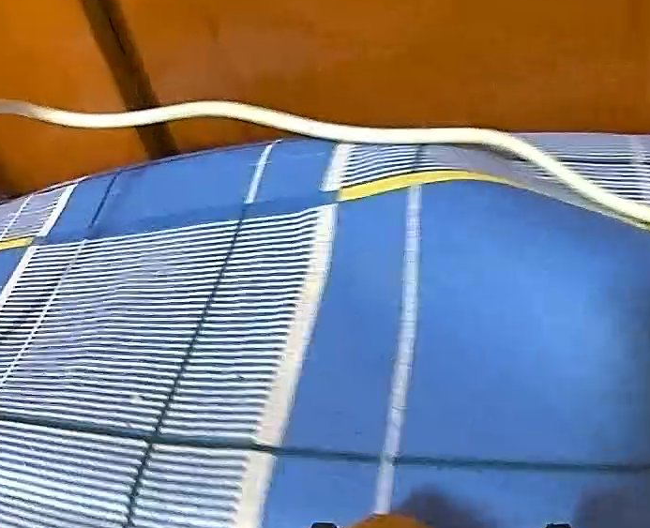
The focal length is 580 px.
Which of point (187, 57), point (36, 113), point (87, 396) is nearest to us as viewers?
point (87, 396)

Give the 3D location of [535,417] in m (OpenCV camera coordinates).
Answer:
(0.057, 0.041, 0.145)

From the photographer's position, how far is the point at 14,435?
0.191 meters

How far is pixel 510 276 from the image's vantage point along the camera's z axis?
171 mm

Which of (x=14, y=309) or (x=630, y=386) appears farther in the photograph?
(x=14, y=309)

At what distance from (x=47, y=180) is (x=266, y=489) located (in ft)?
0.959

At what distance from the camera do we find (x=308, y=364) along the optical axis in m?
0.180

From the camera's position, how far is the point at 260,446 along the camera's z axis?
6.38 inches

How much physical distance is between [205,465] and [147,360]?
5.4 centimetres

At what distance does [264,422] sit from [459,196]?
0.101m

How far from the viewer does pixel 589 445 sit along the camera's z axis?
0.134 m

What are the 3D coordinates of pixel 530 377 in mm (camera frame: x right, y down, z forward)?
(58, 31, 152)

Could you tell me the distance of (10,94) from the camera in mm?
317

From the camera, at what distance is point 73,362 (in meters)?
0.210

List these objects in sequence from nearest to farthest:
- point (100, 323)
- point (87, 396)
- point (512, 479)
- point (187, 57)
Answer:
point (512, 479) → point (87, 396) → point (100, 323) → point (187, 57)

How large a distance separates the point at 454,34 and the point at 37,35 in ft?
0.757

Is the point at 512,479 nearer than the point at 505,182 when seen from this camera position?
Yes

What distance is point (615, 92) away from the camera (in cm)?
24.2

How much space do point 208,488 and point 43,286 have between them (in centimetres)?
15.5

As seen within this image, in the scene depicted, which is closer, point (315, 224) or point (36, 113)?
point (315, 224)

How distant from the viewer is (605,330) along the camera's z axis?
147 millimetres

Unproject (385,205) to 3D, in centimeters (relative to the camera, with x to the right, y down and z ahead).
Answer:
(2.2, -2.2, 21.2)

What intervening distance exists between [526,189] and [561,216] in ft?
0.067
